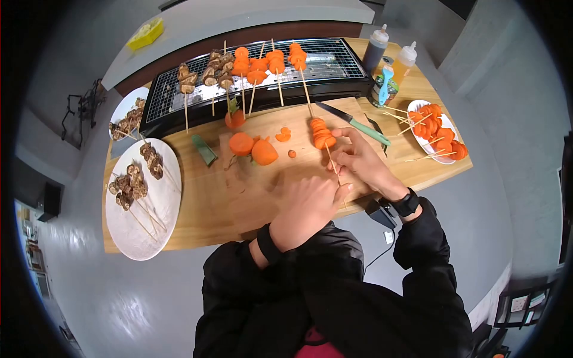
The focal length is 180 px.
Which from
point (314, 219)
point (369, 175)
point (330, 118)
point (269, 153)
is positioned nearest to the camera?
point (314, 219)

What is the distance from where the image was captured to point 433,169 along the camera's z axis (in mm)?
380

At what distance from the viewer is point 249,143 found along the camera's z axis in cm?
34.0

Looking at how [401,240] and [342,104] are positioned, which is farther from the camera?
[342,104]

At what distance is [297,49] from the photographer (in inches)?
14.33

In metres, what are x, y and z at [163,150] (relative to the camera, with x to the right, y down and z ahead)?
(-0.320, -0.064, 0.358)

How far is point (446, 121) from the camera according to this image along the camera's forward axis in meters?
0.387

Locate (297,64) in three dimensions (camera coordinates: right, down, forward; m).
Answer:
(0.005, -0.256, 0.361)

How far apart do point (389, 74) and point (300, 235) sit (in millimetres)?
437

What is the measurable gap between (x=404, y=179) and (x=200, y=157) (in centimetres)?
47.8

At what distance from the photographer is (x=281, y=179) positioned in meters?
0.348

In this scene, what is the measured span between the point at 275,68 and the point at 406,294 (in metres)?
0.604

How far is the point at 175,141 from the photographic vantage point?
1.300 ft

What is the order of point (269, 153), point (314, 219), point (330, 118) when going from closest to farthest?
point (314, 219) → point (269, 153) → point (330, 118)

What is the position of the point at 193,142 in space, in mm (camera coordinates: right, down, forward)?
(-245, -84, 390)

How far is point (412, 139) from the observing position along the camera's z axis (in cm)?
40.7

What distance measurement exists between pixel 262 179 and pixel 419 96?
0.533 meters

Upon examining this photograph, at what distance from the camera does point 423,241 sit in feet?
0.829

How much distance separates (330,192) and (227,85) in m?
0.318

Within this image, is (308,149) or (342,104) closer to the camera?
(308,149)

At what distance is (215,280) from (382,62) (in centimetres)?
77.3

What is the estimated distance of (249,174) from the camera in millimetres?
347
